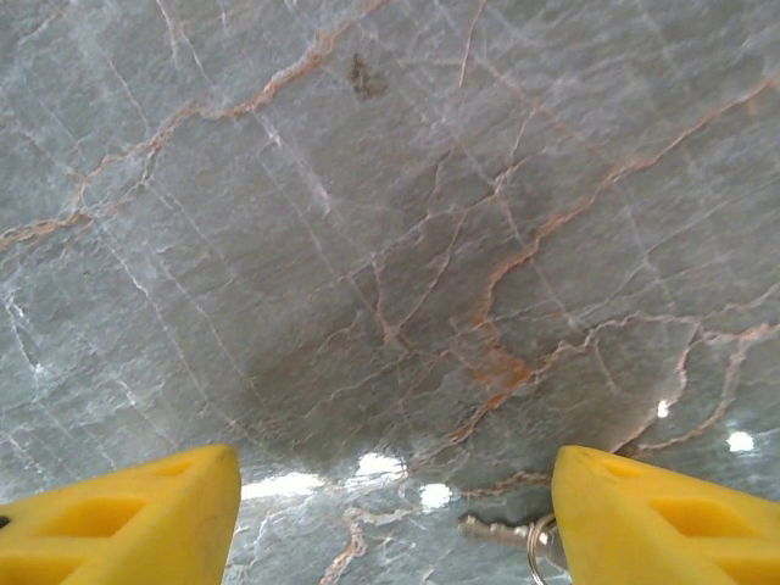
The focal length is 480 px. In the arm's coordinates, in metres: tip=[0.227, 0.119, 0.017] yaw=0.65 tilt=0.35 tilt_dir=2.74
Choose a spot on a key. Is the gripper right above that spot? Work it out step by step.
Key: at (494, 528)
Spot straight below the gripper: (401, 454)
Gap right in the image ≈ 0.019 m
Gap up in the image ≈ -0.015 m
Image right, in the arm's axes = (cos(yaw), sin(yaw)) = (cos(0.65), sin(0.65)) = (0.796, 0.605)
Image up, in the arm's axes = (-sin(yaw), cos(yaw)) = (-0.605, 0.796)
Move = gap right × image right + gap up × image up = 0.019 × (0.796, 0.605) + (-0.015) × (-0.605, 0.796) = (0.024, 0.000) m
New position = tip + move = (0.227, 0.119) + (0.024, 0.000) = (0.251, 0.119) m
Distance to move = √(0.024² + 0.000²) = 0.024 m
Lined up (within 0.02 m)? 0.024 ≥ 0.02, so no
